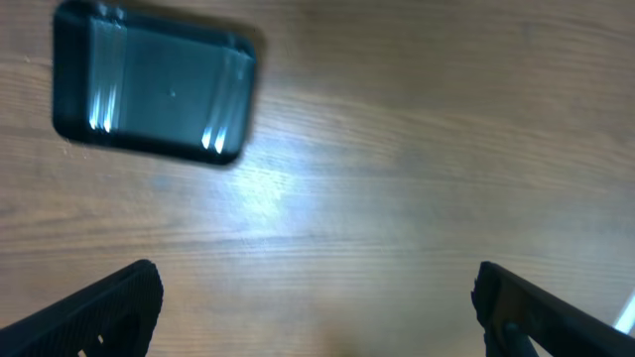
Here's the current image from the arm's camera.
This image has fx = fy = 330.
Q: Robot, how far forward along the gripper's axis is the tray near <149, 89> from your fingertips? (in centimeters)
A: Roughly 27.0 centimeters.
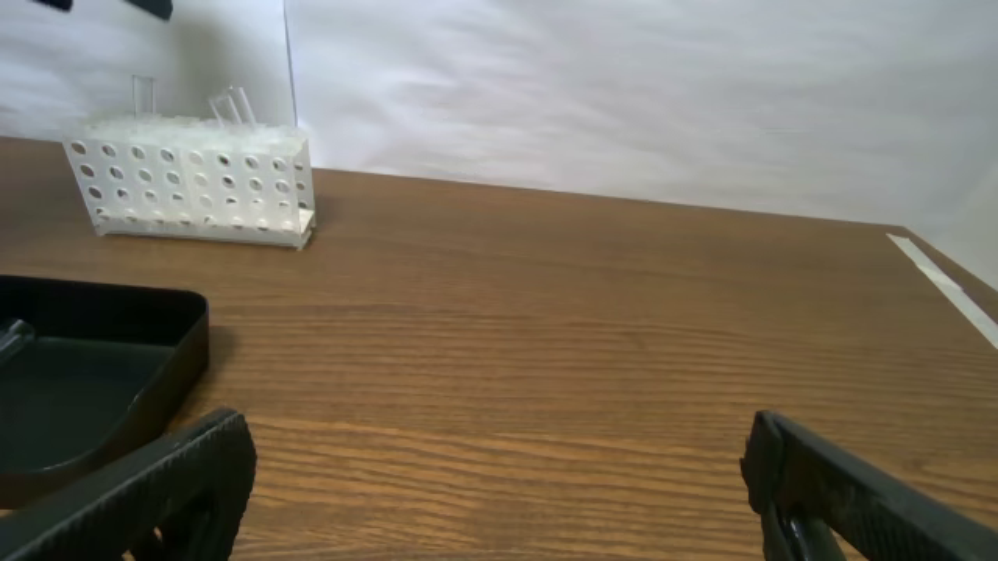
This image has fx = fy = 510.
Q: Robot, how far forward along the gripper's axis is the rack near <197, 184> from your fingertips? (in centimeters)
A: Roughly 33.8 centimeters.
